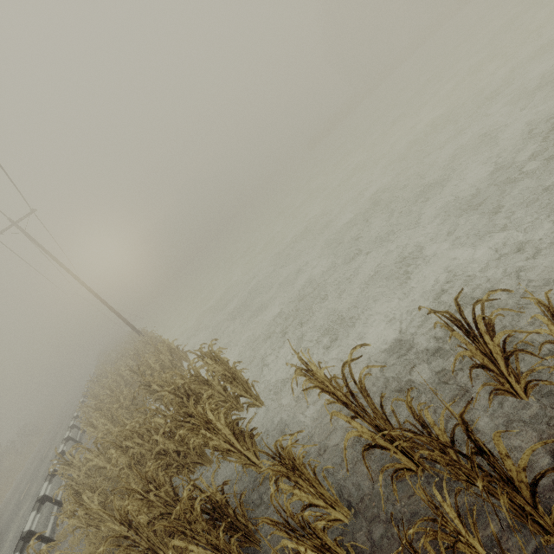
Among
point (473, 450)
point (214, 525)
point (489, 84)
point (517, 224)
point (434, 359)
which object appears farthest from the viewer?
point (489, 84)

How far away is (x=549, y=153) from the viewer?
5.77 metres

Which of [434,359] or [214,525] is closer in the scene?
[214,525]

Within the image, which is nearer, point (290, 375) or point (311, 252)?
point (290, 375)

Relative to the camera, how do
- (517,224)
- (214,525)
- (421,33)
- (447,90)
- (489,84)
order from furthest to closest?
(421,33) → (447,90) → (489,84) → (517,224) → (214,525)

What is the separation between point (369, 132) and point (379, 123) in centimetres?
111

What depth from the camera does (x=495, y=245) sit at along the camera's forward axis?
5.04 meters

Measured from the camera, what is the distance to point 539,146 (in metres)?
6.15

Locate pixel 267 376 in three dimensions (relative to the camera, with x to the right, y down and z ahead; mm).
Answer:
(-241, 2623, 7332)

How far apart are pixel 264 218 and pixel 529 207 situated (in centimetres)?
3095

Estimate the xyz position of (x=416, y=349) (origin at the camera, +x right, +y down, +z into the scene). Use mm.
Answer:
(2334, 1207, 4625)

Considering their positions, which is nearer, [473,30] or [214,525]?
[214,525]

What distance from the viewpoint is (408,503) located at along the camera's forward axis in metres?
3.17

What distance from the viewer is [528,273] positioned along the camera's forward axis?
4191mm

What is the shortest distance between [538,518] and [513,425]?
120 cm

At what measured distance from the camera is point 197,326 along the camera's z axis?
17.2m

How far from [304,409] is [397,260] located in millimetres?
4174

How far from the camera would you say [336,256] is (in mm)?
9766

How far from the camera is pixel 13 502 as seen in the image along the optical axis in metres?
16.4
